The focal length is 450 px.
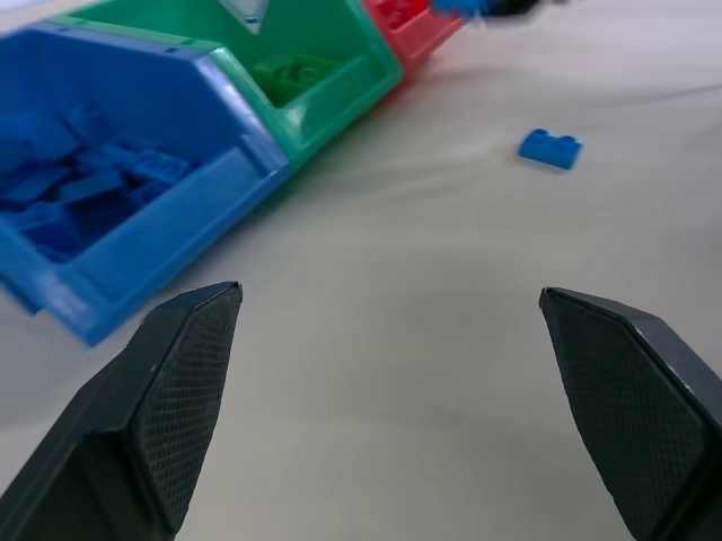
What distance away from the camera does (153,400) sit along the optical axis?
0.060 metres

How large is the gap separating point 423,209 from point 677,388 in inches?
7.59

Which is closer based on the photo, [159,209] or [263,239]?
[159,209]

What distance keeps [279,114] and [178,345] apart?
17.5cm

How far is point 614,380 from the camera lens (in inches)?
2.89

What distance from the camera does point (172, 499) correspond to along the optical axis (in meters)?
0.065

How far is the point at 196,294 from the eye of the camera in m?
0.085

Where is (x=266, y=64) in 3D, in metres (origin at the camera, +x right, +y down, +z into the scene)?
(-0.062, -0.139, 0.294)

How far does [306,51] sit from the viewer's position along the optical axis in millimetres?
296

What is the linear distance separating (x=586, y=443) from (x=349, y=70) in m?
0.232

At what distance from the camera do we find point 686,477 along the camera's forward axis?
5.8 centimetres

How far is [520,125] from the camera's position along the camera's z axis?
0.958 feet

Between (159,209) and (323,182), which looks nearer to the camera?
(159,209)

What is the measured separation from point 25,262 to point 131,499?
0.497 feet

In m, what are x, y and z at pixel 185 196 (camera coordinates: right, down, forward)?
(-0.074, -0.032, 0.187)

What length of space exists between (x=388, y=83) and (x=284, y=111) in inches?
3.16

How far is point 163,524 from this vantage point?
64 millimetres

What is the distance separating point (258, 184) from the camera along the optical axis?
0.205m

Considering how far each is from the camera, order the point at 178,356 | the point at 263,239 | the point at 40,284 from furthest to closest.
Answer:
the point at 263,239, the point at 40,284, the point at 178,356

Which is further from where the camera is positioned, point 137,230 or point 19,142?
point 19,142

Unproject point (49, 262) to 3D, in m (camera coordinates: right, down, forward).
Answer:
(-0.118, -0.004, 0.166)

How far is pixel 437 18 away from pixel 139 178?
230 millimetres

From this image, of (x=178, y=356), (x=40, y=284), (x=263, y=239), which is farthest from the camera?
(x=263, y=239)
